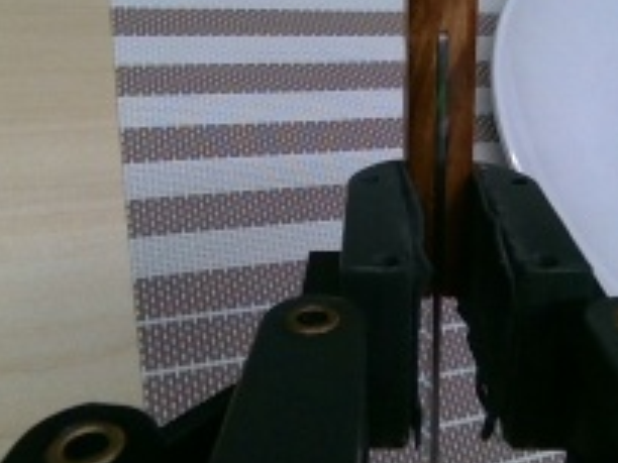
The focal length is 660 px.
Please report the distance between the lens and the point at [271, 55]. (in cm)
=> 21.1 cm
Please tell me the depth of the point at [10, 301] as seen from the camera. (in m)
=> 0.168 m
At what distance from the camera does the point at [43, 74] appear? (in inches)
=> 7.7 in
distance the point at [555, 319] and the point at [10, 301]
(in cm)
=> 13.7 cm
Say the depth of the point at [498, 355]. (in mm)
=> 82 mm
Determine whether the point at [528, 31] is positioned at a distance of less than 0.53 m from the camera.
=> Yes
